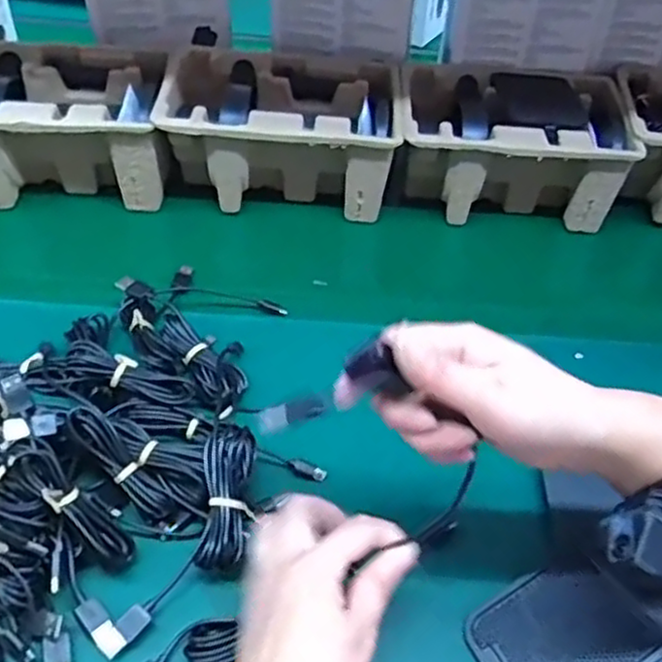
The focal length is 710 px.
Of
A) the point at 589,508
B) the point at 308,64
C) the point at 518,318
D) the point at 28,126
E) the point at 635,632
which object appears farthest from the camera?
the point at 518,318

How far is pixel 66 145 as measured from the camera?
684 mm

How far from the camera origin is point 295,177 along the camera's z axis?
2.295ft

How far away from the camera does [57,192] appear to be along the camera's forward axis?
718mm

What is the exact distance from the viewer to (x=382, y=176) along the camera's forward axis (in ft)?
2.160

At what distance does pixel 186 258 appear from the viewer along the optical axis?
2.338 feet

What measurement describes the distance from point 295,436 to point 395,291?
27.7cm

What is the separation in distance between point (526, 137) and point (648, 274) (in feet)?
0.781

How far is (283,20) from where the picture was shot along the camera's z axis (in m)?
0.735

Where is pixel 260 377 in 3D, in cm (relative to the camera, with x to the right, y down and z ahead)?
(-5.4, 3.4, 56.1)

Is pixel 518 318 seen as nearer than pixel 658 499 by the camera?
No

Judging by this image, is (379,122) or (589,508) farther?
(379,122)

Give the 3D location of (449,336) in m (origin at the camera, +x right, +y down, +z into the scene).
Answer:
(0.060, 0.002, 0.354)

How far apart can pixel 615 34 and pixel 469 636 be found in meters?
0.595

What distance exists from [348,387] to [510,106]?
0.427 metres

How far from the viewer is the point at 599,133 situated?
659 mm

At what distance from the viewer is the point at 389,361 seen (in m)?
0.343

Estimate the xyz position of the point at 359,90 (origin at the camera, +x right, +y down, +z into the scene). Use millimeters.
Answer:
(29, -239, 684)

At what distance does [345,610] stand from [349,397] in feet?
0.342

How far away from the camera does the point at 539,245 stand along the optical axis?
73.8 centimetres

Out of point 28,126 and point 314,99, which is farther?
point 314,99

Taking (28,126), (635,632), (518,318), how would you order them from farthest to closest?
(518,318) → (28,126) → (635,632)

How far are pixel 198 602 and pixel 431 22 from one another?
2.503 ft
